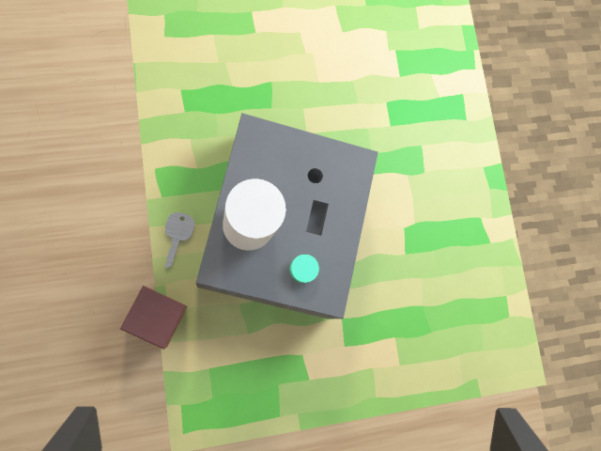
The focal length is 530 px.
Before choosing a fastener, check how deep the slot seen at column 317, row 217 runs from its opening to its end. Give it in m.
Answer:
0.013
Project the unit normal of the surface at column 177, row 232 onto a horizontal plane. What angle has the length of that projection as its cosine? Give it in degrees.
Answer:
90
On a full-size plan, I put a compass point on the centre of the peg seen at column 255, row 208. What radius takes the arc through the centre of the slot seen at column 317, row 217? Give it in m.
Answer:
0.056
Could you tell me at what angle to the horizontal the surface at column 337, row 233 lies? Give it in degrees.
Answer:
0
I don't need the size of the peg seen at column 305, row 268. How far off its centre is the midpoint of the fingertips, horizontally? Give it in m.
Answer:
0.084
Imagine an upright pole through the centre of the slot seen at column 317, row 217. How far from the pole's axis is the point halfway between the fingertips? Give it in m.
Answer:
0.126
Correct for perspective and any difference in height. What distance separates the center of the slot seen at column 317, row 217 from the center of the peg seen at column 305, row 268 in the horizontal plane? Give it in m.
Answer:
0.043
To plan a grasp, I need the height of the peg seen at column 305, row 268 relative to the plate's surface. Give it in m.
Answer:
0.008
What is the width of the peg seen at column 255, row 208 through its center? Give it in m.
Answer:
0.040
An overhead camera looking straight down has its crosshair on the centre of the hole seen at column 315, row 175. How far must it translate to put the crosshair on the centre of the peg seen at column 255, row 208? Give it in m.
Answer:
0.068
